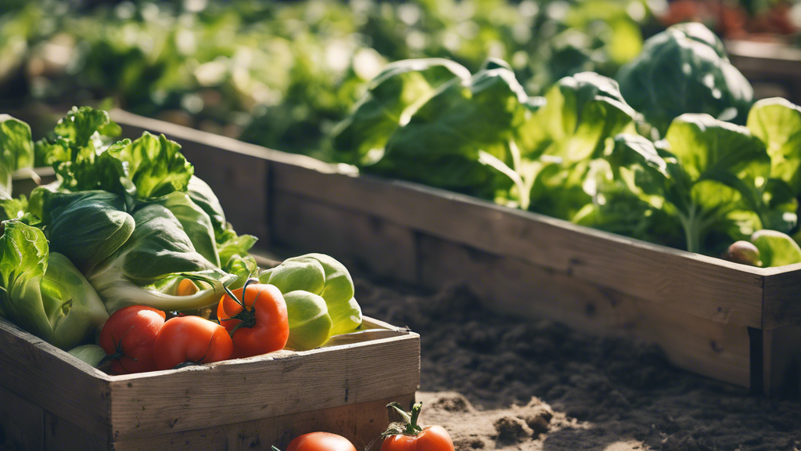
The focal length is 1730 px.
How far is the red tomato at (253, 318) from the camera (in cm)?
188.2
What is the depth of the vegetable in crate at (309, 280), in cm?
201.0
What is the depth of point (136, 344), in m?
1.88
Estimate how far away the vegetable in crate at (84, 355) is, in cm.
190.2
